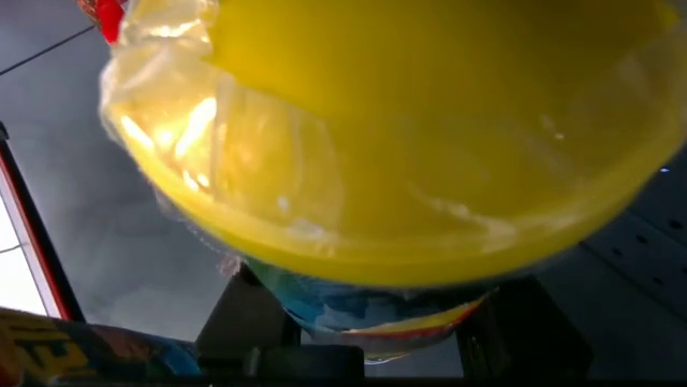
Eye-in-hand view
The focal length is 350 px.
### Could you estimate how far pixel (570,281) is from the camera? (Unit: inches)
8.9 in.

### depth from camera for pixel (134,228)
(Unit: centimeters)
27.0 cm.

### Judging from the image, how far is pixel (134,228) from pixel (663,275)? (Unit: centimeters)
35.3 cm.

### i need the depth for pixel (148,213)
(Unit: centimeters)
27.6 cm.

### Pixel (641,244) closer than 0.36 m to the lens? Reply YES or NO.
YES.

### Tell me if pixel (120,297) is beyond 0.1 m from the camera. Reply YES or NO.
YES.

